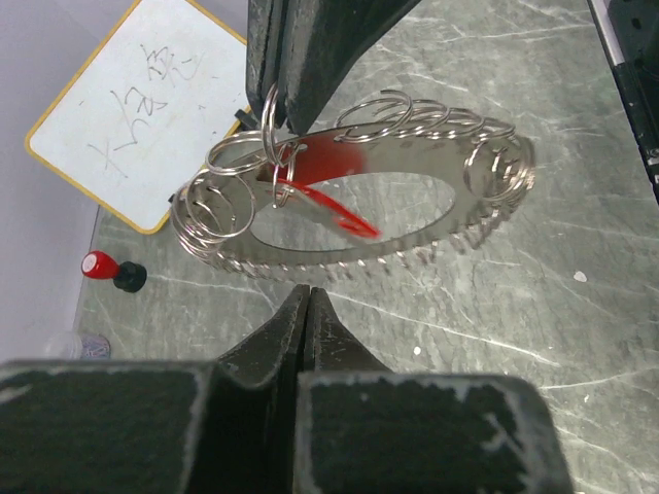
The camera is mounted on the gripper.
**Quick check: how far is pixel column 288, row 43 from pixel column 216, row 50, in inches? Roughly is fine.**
Around 21in.

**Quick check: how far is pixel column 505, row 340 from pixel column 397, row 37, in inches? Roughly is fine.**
Around 16in.

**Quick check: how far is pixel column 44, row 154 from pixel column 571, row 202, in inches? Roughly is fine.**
Around 25in.

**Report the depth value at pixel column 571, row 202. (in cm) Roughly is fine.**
Its depth is about 38cm.

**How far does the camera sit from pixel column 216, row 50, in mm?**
Its depth is about 553mm.

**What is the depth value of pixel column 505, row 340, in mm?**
Close to 361mm.

